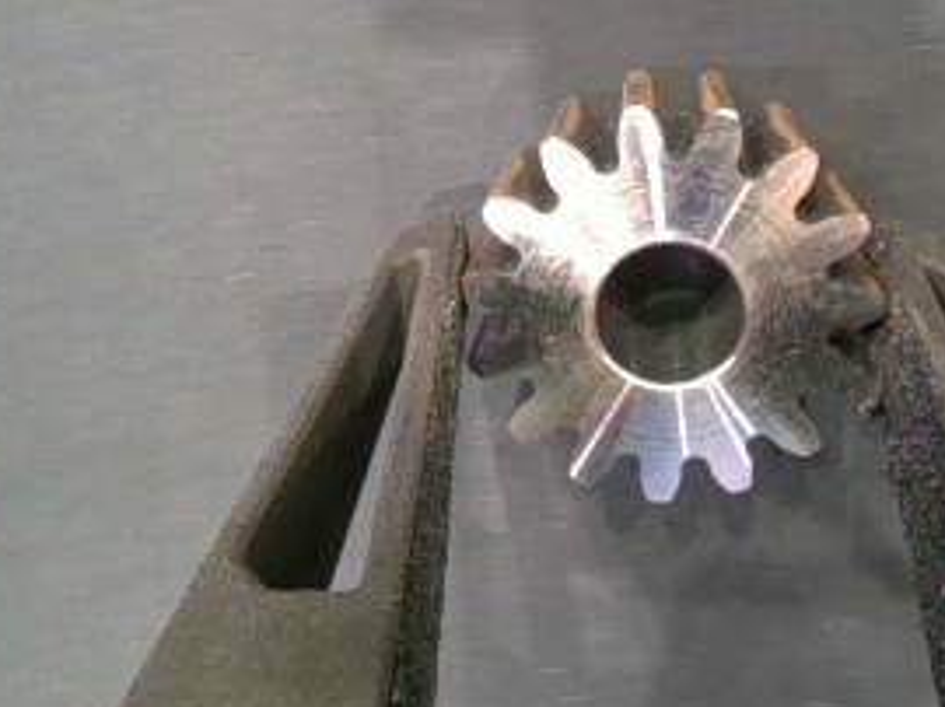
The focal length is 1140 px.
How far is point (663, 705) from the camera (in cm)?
16.0
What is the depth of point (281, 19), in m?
0.132
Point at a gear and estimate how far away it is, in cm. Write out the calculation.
Position in the image: (656, 222)
Opposite edges: (577, 482), (744, 131)
Span in the image = sqrt((744 - 577)**2 + (482 - 131)**2) = 389 px
Real span ~ 4.2 cm
Distance from the camera = focal length * real span / span in the image = 1140 * 4.2 / 389 = 12.3 cm
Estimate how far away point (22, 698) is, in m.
0.166
